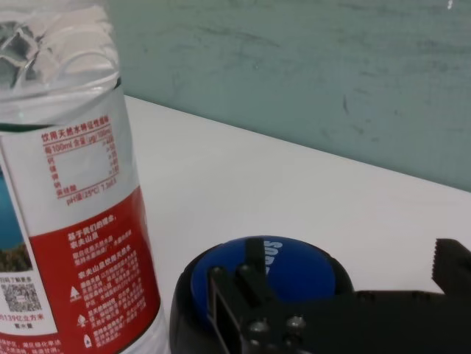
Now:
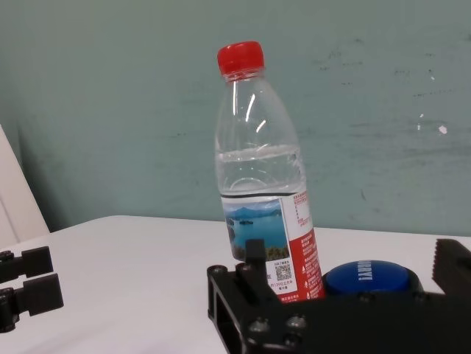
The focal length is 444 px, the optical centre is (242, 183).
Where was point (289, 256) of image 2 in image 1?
[32, 267]
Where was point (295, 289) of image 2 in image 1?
[52, 330]
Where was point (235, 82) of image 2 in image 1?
out of view
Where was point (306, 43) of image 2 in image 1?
out of view
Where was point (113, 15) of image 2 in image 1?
out of view
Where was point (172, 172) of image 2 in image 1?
[120, 32]
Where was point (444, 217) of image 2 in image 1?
[455, 158]
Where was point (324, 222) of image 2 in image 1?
[290, 133]
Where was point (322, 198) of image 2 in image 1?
[292, 99]
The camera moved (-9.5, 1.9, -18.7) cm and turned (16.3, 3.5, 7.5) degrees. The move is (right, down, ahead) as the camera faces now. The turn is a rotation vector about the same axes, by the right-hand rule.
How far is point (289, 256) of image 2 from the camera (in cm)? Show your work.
Match in image 1: (32, 267)
Lens distortion: small
Without the rotation = (32, 267) rotated by (-16.3, -3.5, -7.5) degrees = (-5, 449)
Shift in x = -5 - 289 = -294 px
Pixels from centre = -5 - 242 = -247 px
Depth = (focal length * move right - pixels from centre * move ahead) / shift = (444 * (-9.5) - (-247) * (-18.7)) / (-294) = (-4218 - 4618.9) / (-294) = -8836.9 / (-294) = 30.1 cm
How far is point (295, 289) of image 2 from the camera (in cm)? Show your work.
Match in image 1: (52, 330)
Lens distortion: small
Without the rotation = (52, 330) rotated by (-16.3, -3.5, -7.5) degrees = (18, 529)
Shift in x = 18 - 295 = -277 px
Pixels from centre = 18 - 242 = -224 px
Depth = (focal length * move right - pixels from centre * move ahead) / shift = (444 * (-9.5) - (-224) * (-18.7)) / (-277) = (-4218 - 4188.8) / (-277) = -8406.8 / (-277) = 30.3 cm
